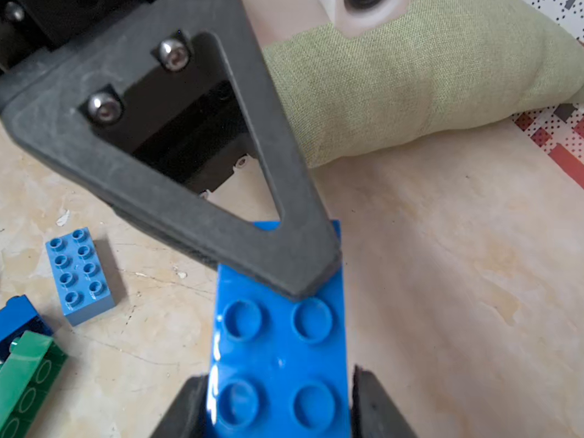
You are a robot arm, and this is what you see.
### Up or down: where is the light blue brick seen at 83,275 in the image relative to the green brick seen at 10,405?
Up

### For the light blue brick seen at 83,275 to end up horizontally centred in the image, which way sideways does it need to move?
Right

